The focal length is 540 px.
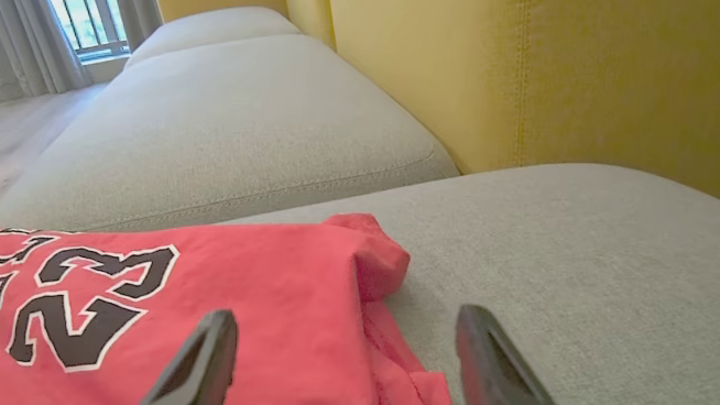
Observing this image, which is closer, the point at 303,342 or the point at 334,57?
the point at 303,342

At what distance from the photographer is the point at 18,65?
3.293 meters

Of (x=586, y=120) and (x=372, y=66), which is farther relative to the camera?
(x=372, y=66)

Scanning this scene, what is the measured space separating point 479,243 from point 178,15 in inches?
102.72

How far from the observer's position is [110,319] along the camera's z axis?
0.786 feet

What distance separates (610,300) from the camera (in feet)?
0.875

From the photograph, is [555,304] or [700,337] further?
[555,304]

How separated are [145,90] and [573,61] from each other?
74.8 cm

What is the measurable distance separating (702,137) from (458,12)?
29.5 cm

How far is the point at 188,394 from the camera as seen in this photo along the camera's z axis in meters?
0.080

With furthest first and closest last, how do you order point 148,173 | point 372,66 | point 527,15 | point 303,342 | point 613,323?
1. point 372,66
2. point 148,173
3. point 527,15
4. point 613,323
5. point 303,342

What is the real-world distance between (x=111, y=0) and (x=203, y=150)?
10.767 feet

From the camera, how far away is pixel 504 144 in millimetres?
598

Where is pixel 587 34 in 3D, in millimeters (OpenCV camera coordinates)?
(212, -155, 539)

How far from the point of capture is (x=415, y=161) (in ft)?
2.048

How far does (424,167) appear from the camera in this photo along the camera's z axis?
0.622 m

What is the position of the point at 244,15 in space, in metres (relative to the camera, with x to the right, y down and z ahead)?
(-0.429, -0.685, 2.112)

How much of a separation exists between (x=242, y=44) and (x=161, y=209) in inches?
36.66

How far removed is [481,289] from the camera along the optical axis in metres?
0.283

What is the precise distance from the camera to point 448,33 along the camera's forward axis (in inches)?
26.13

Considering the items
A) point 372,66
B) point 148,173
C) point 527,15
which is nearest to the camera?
point 527,15

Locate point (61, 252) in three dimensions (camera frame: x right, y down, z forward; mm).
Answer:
(-170, 28, 300)

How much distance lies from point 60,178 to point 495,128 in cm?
49.4
